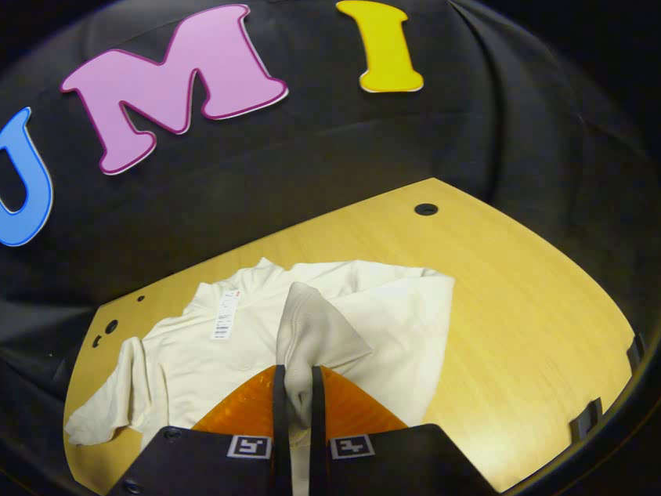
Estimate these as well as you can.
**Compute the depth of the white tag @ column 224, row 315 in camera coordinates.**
Approximately 0.395 m

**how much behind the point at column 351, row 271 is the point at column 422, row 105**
Approximately 0.091 m

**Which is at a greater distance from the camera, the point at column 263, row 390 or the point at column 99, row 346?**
The point at column 99, row 346

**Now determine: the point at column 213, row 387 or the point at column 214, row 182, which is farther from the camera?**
The point at column 214, row 182

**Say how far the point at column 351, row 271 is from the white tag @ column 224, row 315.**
Approximately 0.236 m

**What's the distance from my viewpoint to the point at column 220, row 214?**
Approximately 0.501 m

